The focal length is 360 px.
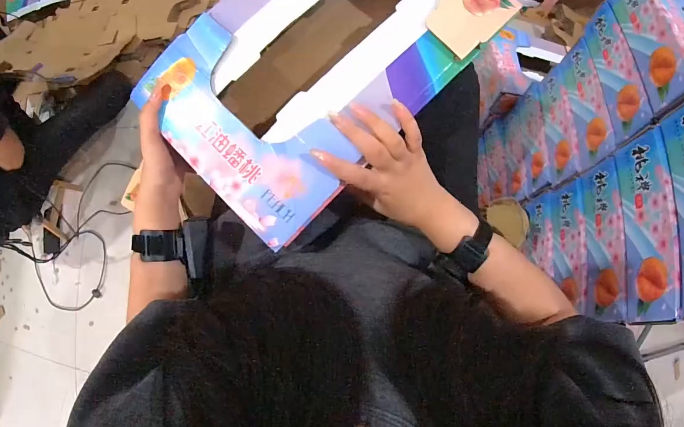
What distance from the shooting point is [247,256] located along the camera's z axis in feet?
1.359

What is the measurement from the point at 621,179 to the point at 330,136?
41.1 centimetres

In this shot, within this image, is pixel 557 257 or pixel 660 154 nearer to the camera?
pixel 660 154

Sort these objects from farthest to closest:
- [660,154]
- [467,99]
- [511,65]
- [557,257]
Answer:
1. [511,65]
2. [557,257]
3. [467,99]
4. [660,154]

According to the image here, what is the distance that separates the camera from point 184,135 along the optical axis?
13.46 inches

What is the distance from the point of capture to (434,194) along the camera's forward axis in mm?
381

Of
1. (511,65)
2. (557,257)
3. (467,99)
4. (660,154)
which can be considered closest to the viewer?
(660,154)

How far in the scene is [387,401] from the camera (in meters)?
0.187

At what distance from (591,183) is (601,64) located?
203 mm

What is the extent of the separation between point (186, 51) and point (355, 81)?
186 millimetres

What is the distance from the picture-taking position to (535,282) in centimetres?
34.9

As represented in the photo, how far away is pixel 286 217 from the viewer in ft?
1.122

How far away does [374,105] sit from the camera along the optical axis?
34.0cm

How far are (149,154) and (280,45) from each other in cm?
21.0

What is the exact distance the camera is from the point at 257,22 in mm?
335

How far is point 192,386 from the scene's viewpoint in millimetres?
188

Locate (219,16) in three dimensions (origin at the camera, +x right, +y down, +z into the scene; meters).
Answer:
(-0.133, -0.215, 0.333)

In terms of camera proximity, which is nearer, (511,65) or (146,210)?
(146,210)

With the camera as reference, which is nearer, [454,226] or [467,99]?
[454,226]

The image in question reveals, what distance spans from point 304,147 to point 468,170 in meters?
0.247

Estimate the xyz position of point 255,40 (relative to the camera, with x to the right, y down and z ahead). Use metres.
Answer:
(-0.090, -0.180, 0.337)

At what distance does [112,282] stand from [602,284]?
113.1cm

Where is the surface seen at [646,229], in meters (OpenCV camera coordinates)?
(0.387, 0.021, 0.335)
